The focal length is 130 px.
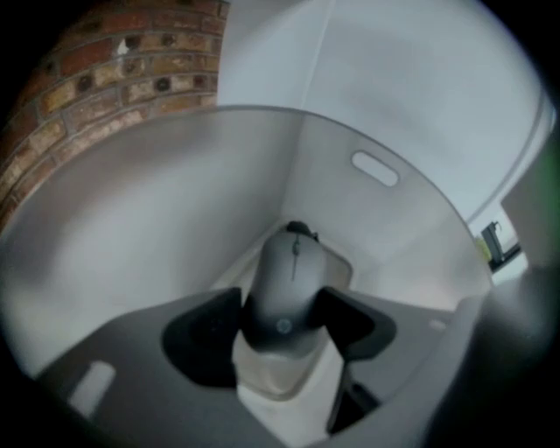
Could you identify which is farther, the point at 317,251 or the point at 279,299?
the point at 317,251

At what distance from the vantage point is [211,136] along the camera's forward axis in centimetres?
7.1

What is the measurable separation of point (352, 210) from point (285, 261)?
0.185 m

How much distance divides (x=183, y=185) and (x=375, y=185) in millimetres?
246

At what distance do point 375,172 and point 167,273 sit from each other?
0.954ft

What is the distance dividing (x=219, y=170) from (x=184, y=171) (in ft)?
0.096

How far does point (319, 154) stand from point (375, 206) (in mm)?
131

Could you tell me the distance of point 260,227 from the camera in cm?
23.4

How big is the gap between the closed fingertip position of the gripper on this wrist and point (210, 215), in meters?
0.096

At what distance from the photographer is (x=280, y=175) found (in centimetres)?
19.1

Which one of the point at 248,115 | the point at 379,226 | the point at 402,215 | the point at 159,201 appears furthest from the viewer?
the point at 379,226

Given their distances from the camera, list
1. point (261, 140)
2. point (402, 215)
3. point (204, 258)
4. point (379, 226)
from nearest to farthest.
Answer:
1. point (261, 140)
2. point (204, 258)
3. point (402, 215)
4. point (379, 226)

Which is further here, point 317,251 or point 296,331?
point 317,251

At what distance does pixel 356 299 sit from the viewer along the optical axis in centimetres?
7.0

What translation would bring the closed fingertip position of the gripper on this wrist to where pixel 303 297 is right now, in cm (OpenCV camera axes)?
(0.9, 0.2, -1.6)

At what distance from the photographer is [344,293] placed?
0.082 metres

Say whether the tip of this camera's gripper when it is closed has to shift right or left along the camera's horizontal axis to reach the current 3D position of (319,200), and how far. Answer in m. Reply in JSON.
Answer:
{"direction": "right", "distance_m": 0.069}

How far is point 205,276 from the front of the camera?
0.514 ft

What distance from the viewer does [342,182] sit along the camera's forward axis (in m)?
0.208

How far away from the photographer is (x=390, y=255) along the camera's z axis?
20.4cm

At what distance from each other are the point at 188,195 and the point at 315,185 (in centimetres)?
21.0

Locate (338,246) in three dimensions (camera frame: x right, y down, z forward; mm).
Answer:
(133, 46, 289)

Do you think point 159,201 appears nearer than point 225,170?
Yes

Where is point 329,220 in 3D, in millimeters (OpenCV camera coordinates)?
(101, -13, 265)

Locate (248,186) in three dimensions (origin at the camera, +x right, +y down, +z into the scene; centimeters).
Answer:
(-3.5, -4.4, 14.0)

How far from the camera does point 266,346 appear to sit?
0.275 ft

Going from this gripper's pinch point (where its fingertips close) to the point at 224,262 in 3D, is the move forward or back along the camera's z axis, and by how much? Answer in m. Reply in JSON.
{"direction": "forward", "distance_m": 0.076}
